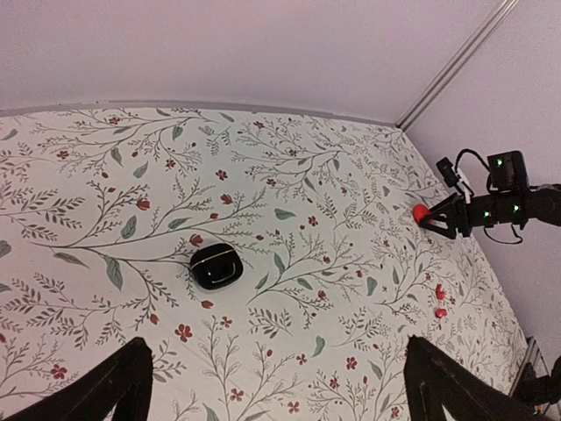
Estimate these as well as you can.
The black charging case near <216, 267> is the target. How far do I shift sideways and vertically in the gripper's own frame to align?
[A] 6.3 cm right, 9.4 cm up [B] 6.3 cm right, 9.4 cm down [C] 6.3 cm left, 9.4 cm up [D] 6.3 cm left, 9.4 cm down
[D]
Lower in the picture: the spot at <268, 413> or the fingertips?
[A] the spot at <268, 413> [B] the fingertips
[A]
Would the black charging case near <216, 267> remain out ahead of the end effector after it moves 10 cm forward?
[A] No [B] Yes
[B]
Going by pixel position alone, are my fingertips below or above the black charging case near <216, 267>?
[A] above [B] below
[B]
